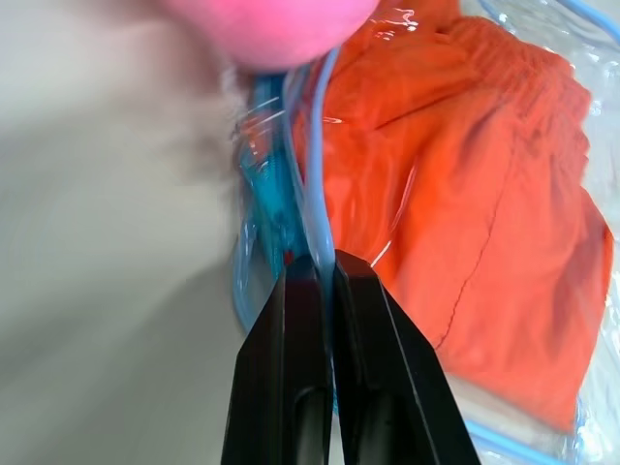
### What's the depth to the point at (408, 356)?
around 6.3 centimetres

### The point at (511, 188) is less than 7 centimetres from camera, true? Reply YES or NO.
NO

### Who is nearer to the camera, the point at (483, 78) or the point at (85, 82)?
the point at (85, 82)

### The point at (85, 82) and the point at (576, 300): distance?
around 19.1 centimetres

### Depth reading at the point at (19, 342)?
around 8.3 centimetres

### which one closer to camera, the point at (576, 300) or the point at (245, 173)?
the point at (245, 173)

